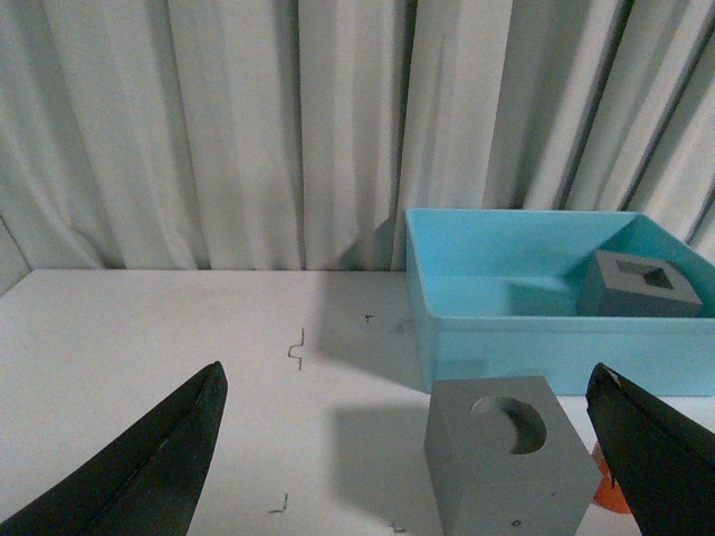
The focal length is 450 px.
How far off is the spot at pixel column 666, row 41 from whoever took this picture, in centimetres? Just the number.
47.1
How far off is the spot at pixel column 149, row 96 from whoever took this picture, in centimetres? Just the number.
49.7
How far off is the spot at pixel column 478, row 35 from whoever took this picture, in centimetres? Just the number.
46.0
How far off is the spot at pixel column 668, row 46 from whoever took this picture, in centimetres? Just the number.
47.3
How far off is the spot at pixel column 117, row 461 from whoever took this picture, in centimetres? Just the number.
6.9
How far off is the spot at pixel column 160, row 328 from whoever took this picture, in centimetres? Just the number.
52.6
